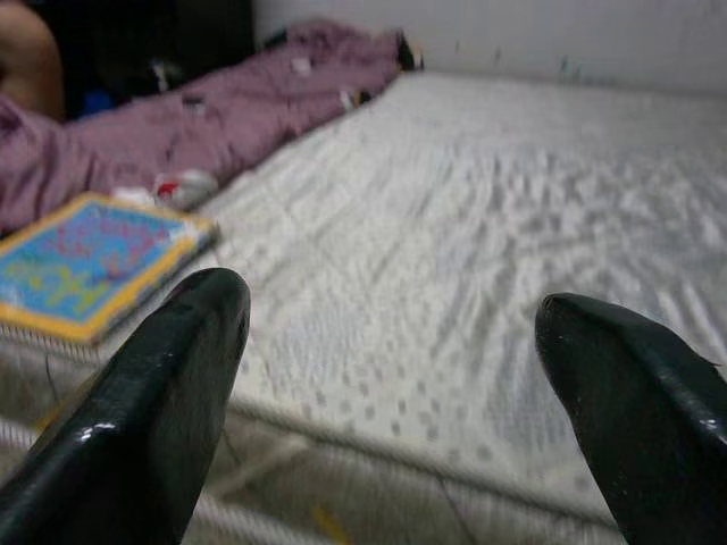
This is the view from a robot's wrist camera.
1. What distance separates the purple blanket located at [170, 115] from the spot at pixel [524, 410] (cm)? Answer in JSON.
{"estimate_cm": 78.0}
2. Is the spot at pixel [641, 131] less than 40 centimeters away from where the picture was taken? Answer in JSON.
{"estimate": false}
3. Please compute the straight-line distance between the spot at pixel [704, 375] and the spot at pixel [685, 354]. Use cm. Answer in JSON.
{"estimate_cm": 0.5}
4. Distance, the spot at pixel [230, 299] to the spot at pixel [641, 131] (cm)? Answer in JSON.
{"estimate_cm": 101.4}
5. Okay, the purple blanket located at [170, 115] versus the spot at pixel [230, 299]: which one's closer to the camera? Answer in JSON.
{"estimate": "spot at pixel [230, 299]"}
